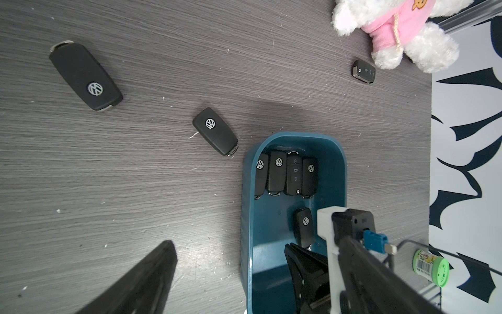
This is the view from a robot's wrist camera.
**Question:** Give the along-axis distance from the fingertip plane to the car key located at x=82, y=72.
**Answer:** around 135 millimetres

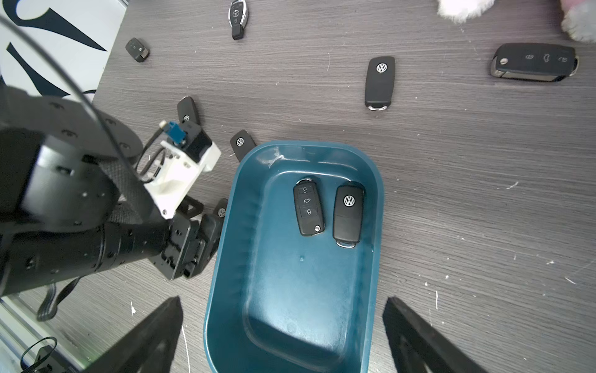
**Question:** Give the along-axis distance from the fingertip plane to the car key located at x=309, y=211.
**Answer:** around 158 millimetres

